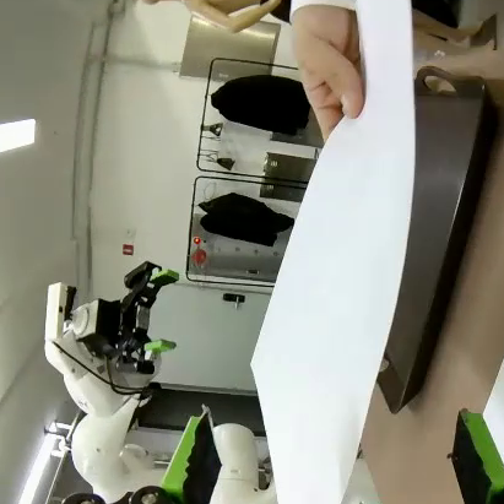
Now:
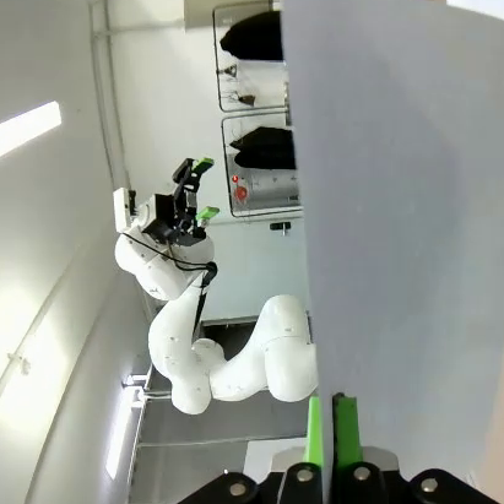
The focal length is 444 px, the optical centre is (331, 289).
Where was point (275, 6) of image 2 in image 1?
[275, 71]
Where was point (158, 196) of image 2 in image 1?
[102, 303]
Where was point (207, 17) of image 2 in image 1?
[204, 68]
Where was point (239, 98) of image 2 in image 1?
[218, 160]
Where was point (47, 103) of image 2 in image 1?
[25, 119]
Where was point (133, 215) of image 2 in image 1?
[68, 319]
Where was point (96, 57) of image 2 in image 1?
[86, 81]
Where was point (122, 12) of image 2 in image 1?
[122, 41]
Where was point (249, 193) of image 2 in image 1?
[208, 257]
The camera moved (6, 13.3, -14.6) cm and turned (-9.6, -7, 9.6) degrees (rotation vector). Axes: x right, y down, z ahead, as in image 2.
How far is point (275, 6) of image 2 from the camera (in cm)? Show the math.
Match in image 1: (275, 71)
Lens distortion: too large to triangulate
Estimated depth: about 350.5 cm
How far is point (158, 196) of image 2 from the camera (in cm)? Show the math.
Match in image 1: (102, 303)
Lens distortion: too large to triangulate
Estimated depth: about 72.6 cm
